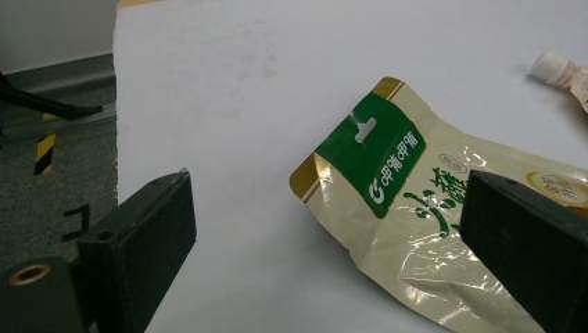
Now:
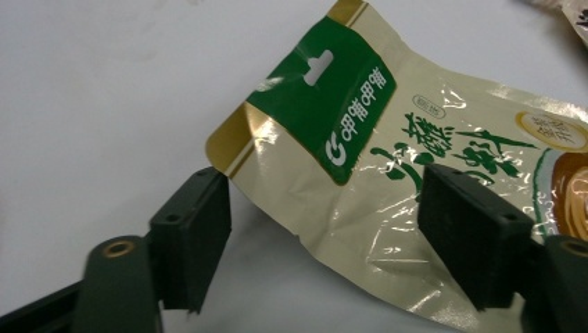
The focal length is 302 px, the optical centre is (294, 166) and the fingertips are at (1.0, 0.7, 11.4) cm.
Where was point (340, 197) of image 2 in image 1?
[379, 227]
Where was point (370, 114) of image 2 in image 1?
[404, 167]
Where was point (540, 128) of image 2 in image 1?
[547, 185]
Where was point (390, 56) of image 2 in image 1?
[421, 122]
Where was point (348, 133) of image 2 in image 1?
[386, 180]
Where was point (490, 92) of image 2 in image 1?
[506, 154]
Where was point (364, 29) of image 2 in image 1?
[400, 102]
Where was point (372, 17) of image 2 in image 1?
[407, 92]
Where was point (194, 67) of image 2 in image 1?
[268, 123]
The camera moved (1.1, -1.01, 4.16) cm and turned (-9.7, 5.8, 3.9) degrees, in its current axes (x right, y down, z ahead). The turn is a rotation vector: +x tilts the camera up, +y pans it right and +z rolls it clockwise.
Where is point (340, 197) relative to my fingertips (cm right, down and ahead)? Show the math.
In image 1: (379, 227)
Lens distortion: small
Without the rotation = (379, 227) rotated by (9.7, -5.8, -3.9) degrees = (348, 170)
Disparity in y = 170 - 197 = -27 px
Pixels from centre = 170 - 166 = 4 px
Depth = (focal length × move down - pixels from centre × move ahead) / disparity = (302 × (-1.01) - 4 × 4.16) / (-27) = (-305.02 - 16.64) / (-27) = -321.66 / (-27) = 11.9 cm
Right of the camera = (x - centre x) × depth / focal length = (340 - 294) × 11.9 / 302 = 1.8 cm
Down from the camera = (y - centre y) × depth / focal length = (197 - 166) × 11.9 / 302 = 1.2 cm
From the fingertips = (right, down, depth) - fingertips = (1.8, 1.2, 11.9) - (1.0, 0.7, 11.4) = (0.8, 0.5, 0.5) cm
Would closing now pinch that exact spot? yes
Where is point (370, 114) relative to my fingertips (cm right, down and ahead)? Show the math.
In image 1: (404, 167)
Lens distortion: small
Without the rotation = (404, 167) rotated by (9.7, -5.8, -3.9) degrees = (370, 110)
Disparity in y = 110 - 114 = -4 px, too small to triangulate
Depth ≈ 13.6 cm
Right of the camera = (x - centre x) × depth / focal length = (370 - 294) × 13.6 / 302 = 3.4 cm
Down from the camera = (y - centre y) × depth / focal length = (114 - 166) × 13.6 / 302 = -2.3 cm
From the fingertips = (right, down, depth) - fingertips = (3.4, -2.3, 13.6) - (1.0, 0.7, 11.4) = (2.4, -3.0, 2.2) cm
Would closing now pinch that exact spot? no
